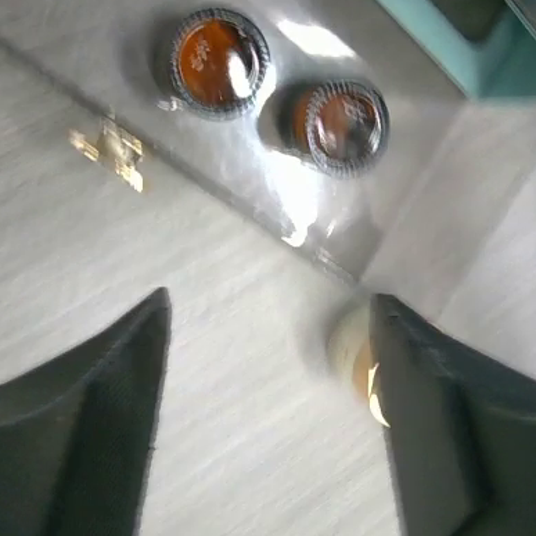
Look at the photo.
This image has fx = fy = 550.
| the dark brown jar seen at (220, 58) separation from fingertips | 124 millimeters |
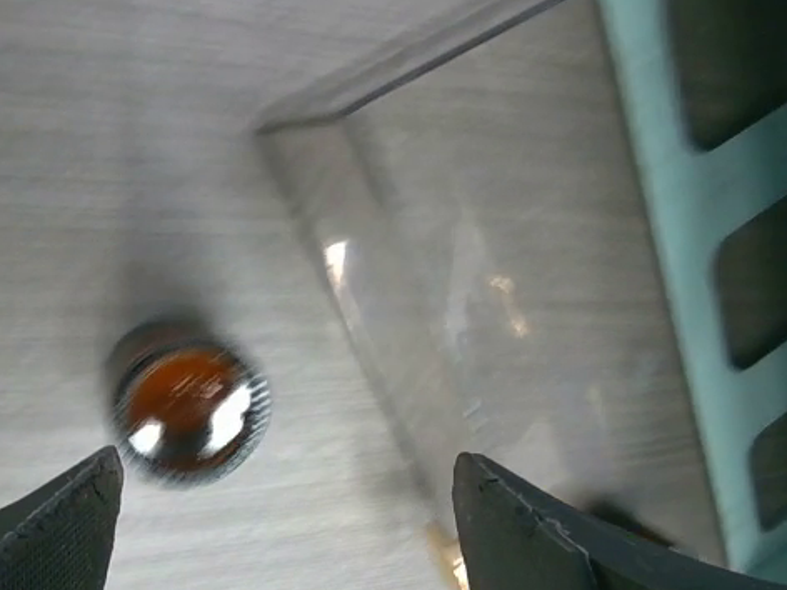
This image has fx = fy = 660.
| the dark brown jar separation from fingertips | 63 millimeters |
